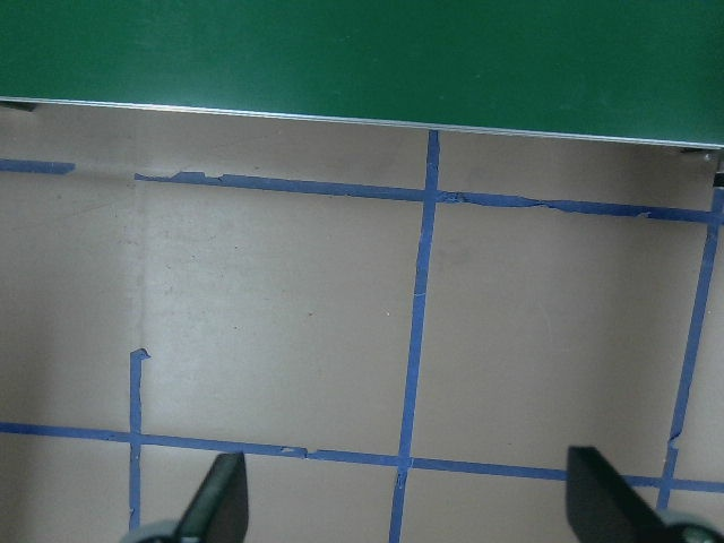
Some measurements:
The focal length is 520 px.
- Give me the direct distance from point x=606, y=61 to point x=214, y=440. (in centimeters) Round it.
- 44 centimeters
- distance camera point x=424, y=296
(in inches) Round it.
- 18 inches
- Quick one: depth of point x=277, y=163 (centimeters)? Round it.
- 44 centimeters
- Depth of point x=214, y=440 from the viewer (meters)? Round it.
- 0.48 meters
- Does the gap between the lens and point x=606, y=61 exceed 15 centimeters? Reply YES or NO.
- YES
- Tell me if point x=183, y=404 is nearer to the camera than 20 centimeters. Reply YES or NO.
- NO
